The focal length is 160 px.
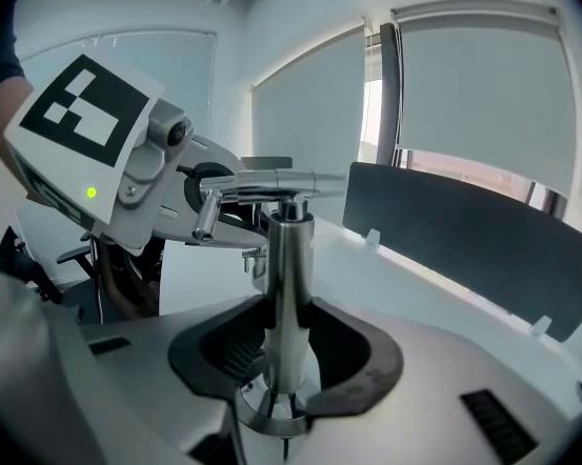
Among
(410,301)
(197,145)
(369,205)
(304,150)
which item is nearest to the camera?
(197,145)

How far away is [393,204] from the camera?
1.318ft

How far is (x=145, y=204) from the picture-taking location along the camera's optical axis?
0.071 metres

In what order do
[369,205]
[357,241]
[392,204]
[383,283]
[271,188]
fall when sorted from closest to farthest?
1. [271,188]
2. [383,283]
3. [392,204]
4. [369,205]
5. [357,241]

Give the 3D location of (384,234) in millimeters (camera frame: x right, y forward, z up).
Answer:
(288, 448, -8)

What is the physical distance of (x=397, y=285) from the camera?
342mm

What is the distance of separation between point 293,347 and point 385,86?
3.097 feet

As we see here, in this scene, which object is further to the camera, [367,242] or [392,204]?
[367,242]

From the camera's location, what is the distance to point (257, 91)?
3.837 ft

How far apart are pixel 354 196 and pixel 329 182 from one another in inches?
18.80

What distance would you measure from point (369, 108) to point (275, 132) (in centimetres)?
75.0

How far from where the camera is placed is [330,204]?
82.4 centimetres

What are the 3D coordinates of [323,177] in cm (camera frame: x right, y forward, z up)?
(1.6, 7.2, 2.6)

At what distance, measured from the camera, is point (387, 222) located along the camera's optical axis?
0.430m

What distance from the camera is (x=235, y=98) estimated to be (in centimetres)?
122.7

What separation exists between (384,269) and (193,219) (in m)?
0.455

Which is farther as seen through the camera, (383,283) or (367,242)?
(367,242)

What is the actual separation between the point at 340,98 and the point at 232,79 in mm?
1296

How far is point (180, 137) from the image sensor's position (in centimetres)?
7.3

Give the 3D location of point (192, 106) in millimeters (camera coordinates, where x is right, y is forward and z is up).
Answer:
(-934, 1089, 1160)

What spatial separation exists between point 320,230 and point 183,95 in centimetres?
171.1

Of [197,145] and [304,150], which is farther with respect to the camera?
[304,150]

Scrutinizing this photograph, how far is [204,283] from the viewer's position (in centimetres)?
32.8
